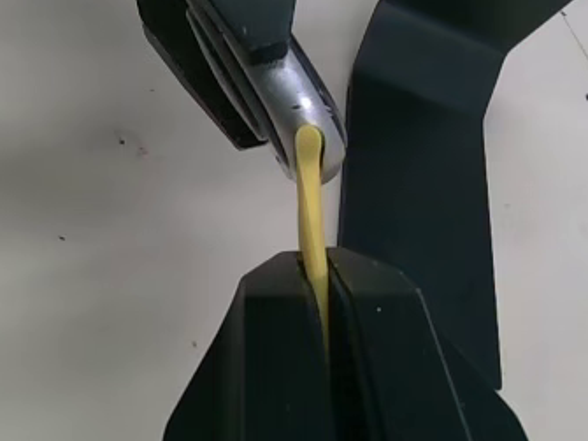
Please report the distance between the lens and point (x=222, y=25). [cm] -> 8.5 cm
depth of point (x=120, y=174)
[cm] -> 17.9 cm
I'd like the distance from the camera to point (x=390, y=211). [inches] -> 8.3 in
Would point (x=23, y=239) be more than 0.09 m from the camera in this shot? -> yes
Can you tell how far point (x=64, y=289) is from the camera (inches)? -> 6.3 in
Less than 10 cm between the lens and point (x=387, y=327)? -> yes
